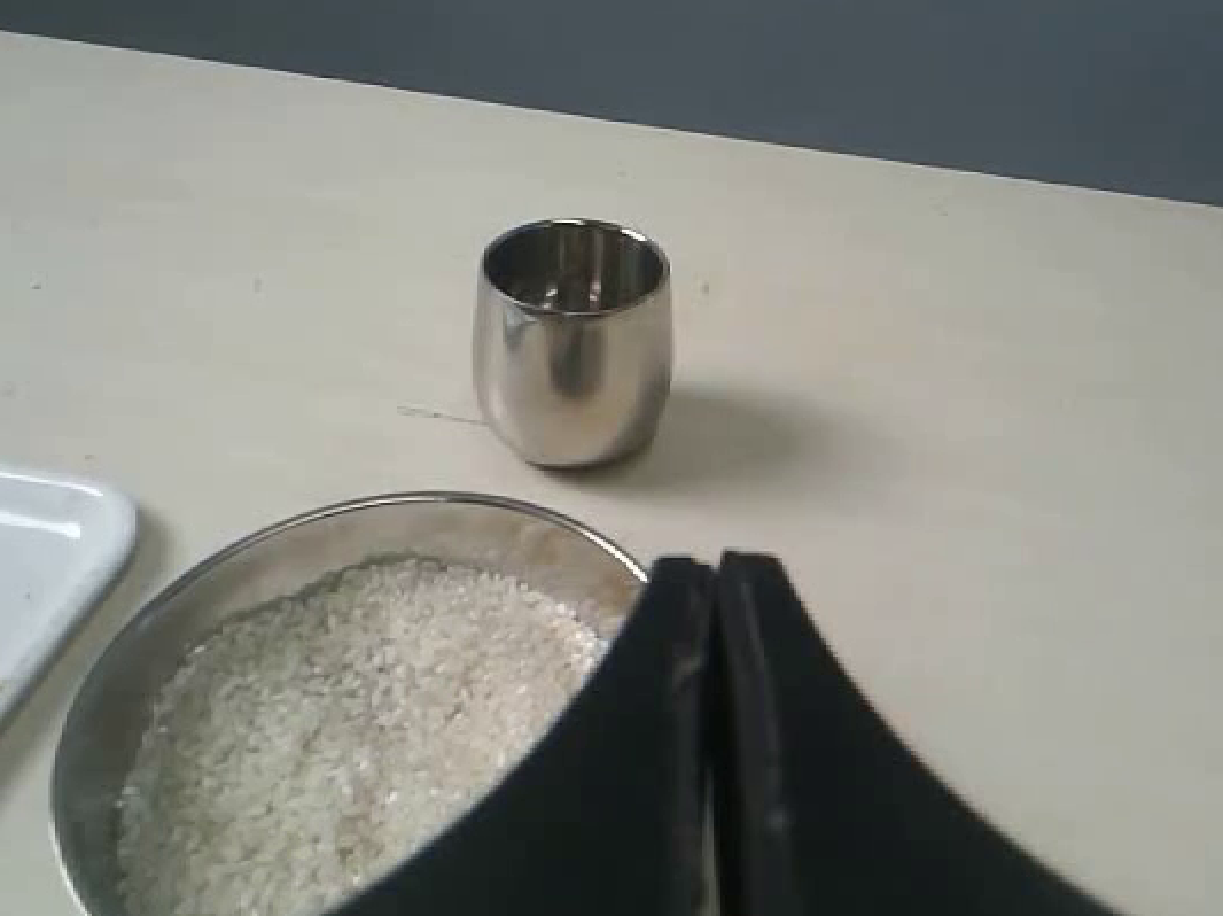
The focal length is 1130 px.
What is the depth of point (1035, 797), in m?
0.325
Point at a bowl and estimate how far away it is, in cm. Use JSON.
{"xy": [129, 678], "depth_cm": 26.4}
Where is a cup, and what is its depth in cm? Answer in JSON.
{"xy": [572, 338], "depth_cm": 37.7}
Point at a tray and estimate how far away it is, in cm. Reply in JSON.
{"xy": [47, 542], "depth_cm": 36.9}
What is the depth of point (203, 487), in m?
0.400
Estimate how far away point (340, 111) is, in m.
0.676
